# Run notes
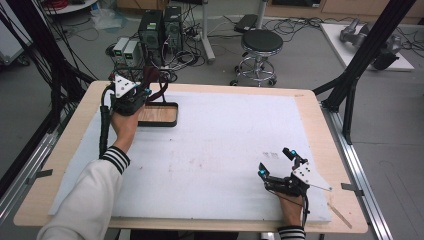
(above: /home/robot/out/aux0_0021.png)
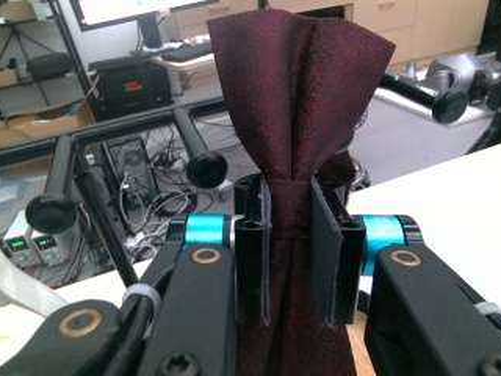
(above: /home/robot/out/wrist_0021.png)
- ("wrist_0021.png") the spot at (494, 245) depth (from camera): 30.5 centimetres.
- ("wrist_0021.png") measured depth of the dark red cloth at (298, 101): 8.7 centimetres.
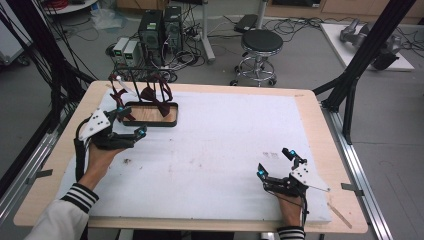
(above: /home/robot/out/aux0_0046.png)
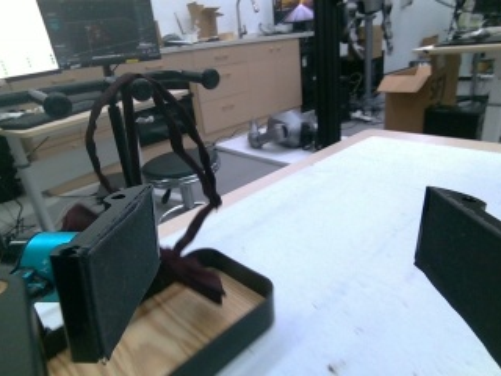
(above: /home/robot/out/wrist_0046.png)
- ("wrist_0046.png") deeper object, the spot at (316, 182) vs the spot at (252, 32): The spot at (252, 32).
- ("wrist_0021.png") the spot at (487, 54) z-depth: 292.2 centimetres.
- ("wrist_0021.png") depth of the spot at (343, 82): 8.6 centimetres.
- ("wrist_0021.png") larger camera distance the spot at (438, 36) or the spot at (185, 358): The spot at (438, 36).
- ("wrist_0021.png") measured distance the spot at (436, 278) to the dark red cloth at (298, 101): 5.1 centimetres.
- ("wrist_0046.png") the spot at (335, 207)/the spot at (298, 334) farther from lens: The spot at (335, 207).
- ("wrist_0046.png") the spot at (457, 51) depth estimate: 172.0 centimetres.
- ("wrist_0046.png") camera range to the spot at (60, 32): 154.8 centimetres.
